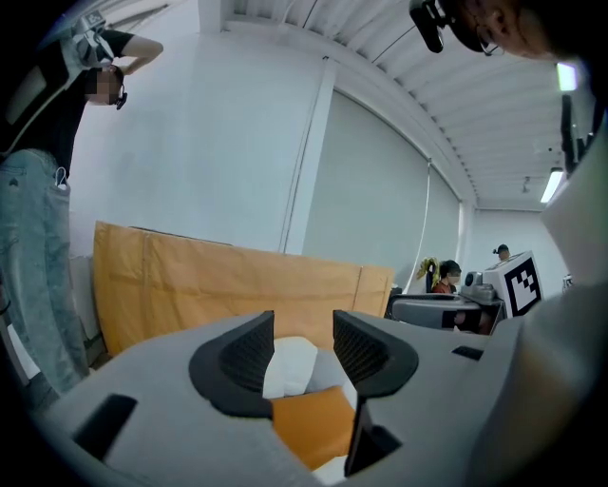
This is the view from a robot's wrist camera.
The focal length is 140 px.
Prompt: Tell which is farther away: the spot at pixel (383,310) or the spot at pixel (249,166).
Response: the spot at pixel (383,310)

Prompt: From where this photo was taken, how far away is the spot at pixel (237,169) (cm)?
Response: 64.0 cm

Prompt: Give me the range from the camera to the spot at pixel (292,345). Report lengths in cm.
Response: 67.6 cm

Prompt: which of the spot at pixel (248,226) and the spot at pixel (314,329) does the camera see from farther away
Response: the spot at pixel (314,329)

Prompt: Now find how far the spot at pixel (292,345) is from the spot at pixel (185,194). Report lengths in cm.
Response: 94.9 cm

